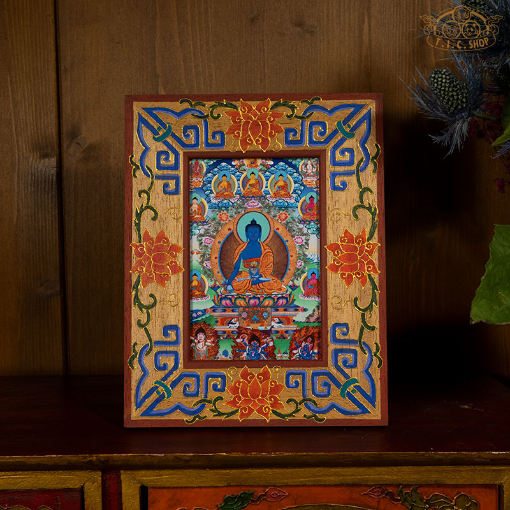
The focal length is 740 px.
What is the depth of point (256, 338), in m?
0.540
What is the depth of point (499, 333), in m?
0.660
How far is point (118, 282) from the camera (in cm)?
66.2
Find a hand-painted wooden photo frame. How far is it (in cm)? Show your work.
Position in the image: (254, 262)
Opposite edges: (252, 96), (257, 425)
Size in the image = sqrt((257 - 252)^2 + (425 - 96)^2) = 329 px
Physical size: about 23.8 cm
Distance from the camera = focal length * physical size / size in the image = 740 * 23.8 / 329 = 53.5 cm
